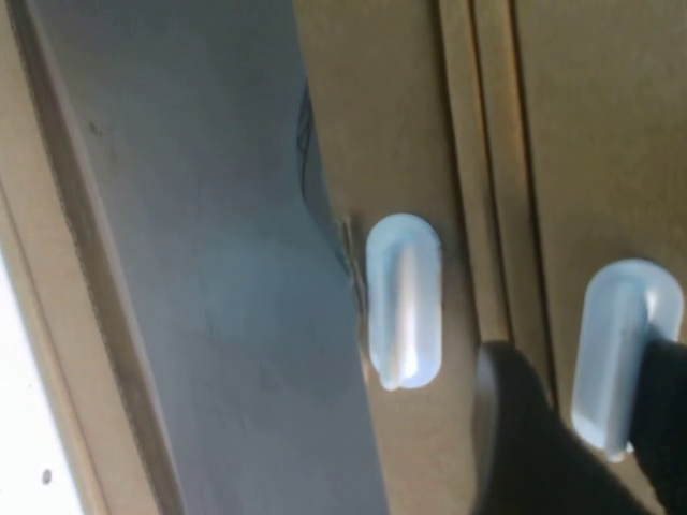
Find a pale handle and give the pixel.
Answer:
(628, 342)

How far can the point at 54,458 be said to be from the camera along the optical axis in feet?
0.646

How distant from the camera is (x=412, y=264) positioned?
0.103 meters

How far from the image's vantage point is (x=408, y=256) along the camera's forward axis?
10.2 centimetres

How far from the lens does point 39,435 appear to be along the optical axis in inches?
7.64

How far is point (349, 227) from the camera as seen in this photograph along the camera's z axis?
0.108 m

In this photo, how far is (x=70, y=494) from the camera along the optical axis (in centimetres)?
20.0

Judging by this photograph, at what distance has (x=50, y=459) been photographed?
0.196 m
